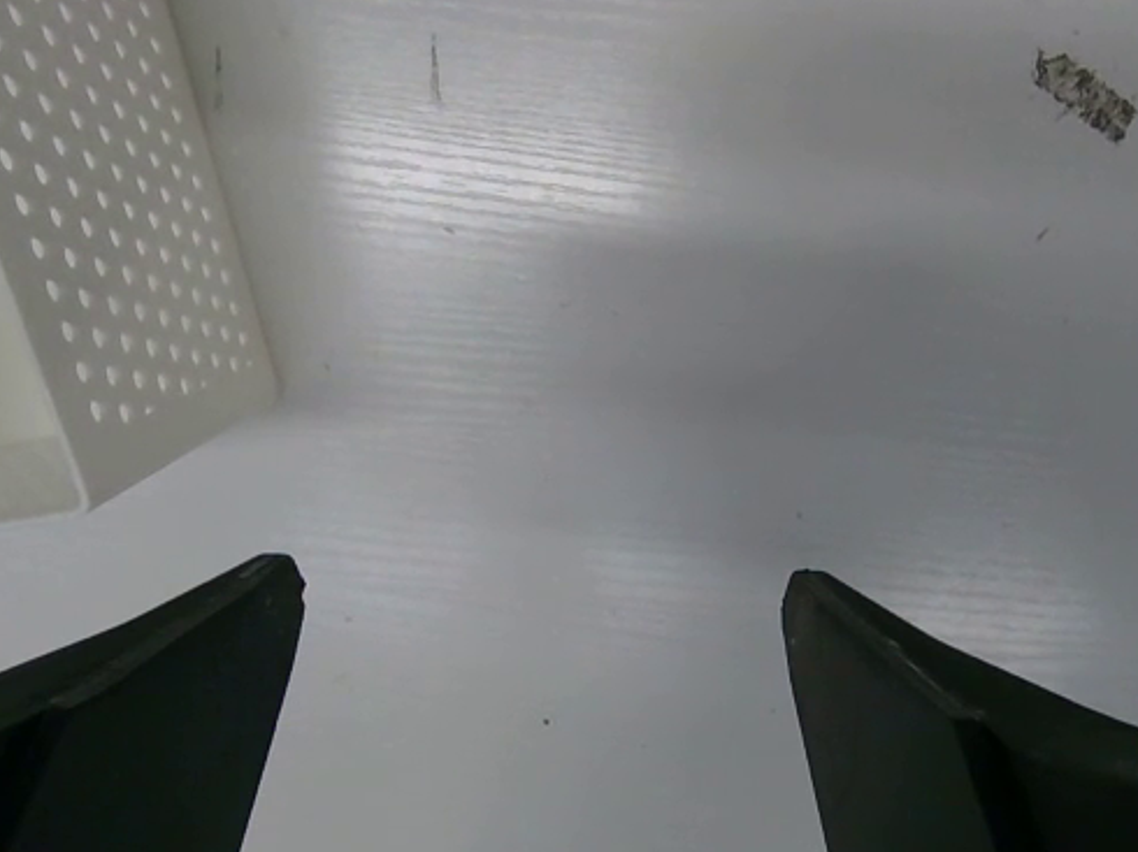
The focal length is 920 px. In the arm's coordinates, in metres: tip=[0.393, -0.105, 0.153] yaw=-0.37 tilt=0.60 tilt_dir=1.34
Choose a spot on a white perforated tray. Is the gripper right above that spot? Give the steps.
White perforated tray: at (45, 326)
Where the gripper would land: (598, 404)
Gap right in the picture ≈ -0.112 m
Gap up in the picture ≈ 0.034 m
Picture right, in the arm's axes = (cos(yaw), sin(yaw)) = (cos(-0.37), sin(-0.37)) = (0.932, -0.362)
Picture up, in the arm's axes = (-sin(yaw), cos(yaw)) = (0.362, 0.932)
Move = gap right × picture right + gap up × picture up = -0.112 × (0.932, -0.362) + 0.034 × (0.362, 0.932) = (-0.092, 0.072) m
Goal = tip + move = (0.393, -0.105) + (-0.092, 0.072) = (0.301, -0.033) m
Length of the move = √((-0.092)² + 0.072²) = 0.117 m
Lined up (within 0.02 m)? 0.117 ≥ 0.02, so no
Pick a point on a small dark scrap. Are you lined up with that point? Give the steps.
Small dark scrap: at (1076, 87)
Where the gripper would land: (598, 404)
Gap right in the picture ≈ 0.126 m
Gap up in the picture ≈ 0.091 m
Picture right, in the arm's axes = (cos(yaw), sin(yaw)) = (cos(-0.37), sin(-0.37)) = (0.932, -0.362)
Picture up, in the arm's axes = (-sin(yaw), cos(yaw)) = (0.362, 0.932)
Move = gap right × picture right + gap up × picture up = 0.126 × (0.932, -0.362) + 0.091 × (0.362, 0.932) = (0.150, 0.039) m
Goal = tip + move = (0.393, -0.105) + (0.150, 0.039) = (0.543, -0.066) m
Length of the move = √(0.150² + 0.039²) = 0.155 m
Lined up (within 0.02 m)? 0.155 ≥ 0.02, so no
